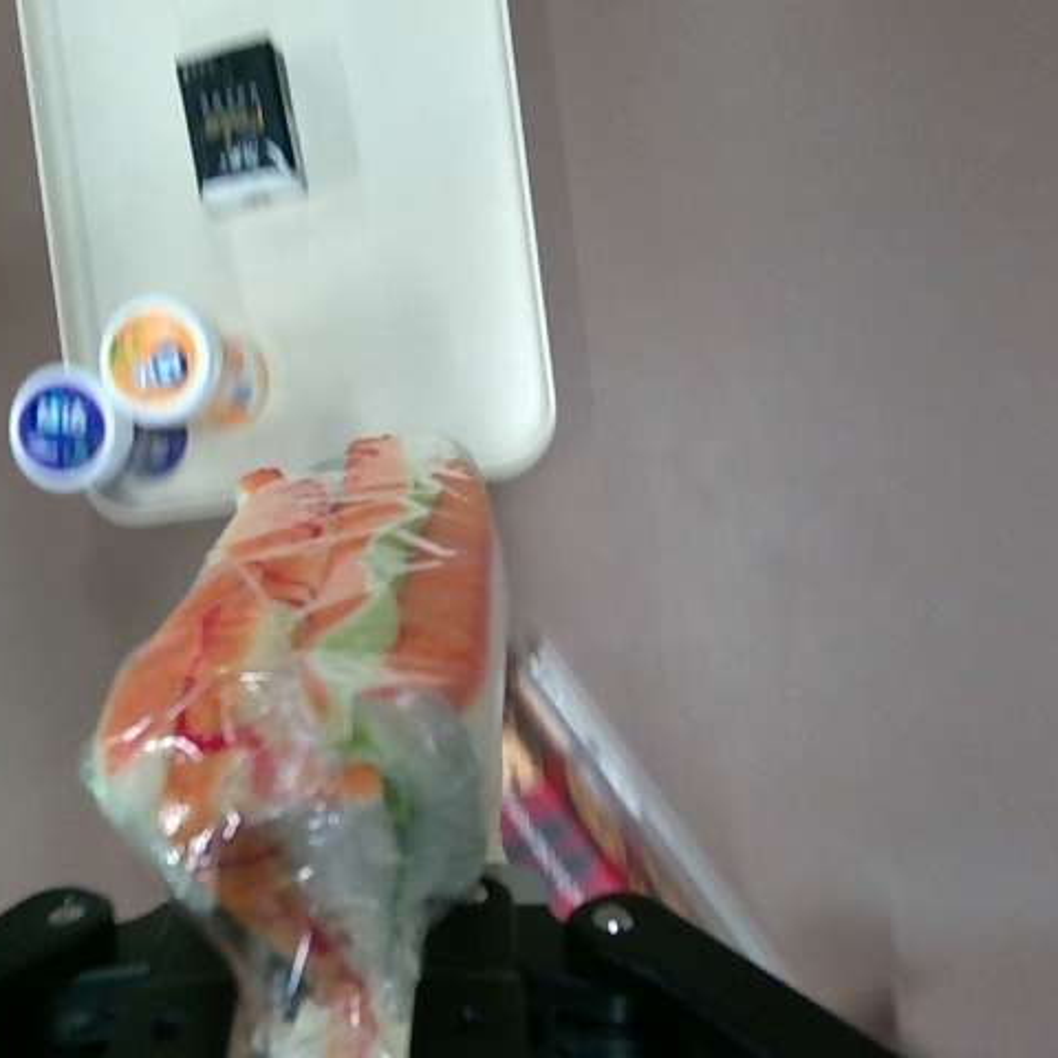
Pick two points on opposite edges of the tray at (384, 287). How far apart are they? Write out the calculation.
Actual size ≈ 27.1 cm
Opposite edges: (51, 266), (530, 206)
Apparent size = √((530 − 51)² + (266 − 206)²) = 483 px
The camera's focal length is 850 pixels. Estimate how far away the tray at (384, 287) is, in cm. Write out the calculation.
Depth = focal length × actual size / apparent size = 850 × 27.1 / 483 = 47.7 cm
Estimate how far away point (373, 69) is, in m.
0.447
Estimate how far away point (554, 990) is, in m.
0.096
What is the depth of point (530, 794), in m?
0.456
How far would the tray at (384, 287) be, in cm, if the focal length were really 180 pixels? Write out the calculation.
Depth = focal length × actual size / apparent size = 180 × 27.1 / 483 = 10.1 cm
